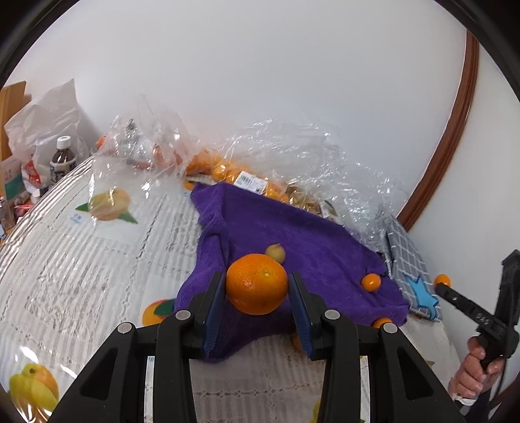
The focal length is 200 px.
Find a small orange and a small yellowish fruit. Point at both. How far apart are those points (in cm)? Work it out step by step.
Small orange: pixel (255, 279), depth ~ 10.9 cm
Small yellowish fruit: pixel (275, 252), depth ~ 24.3 cm
Gap across the image ~ 2.3 cm
Depth gap = 24.3 - 10.9 = 13.4 cm
Distance = sqrt(gap across the image**2 + depth gap**2) = sqrt(2.3**2 + 13.4**2) = 13.6 cm
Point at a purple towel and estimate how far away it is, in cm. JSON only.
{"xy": [240, 222], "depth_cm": 29.8}
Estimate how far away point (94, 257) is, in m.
0.146
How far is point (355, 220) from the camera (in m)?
0.418
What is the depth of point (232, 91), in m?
0.372
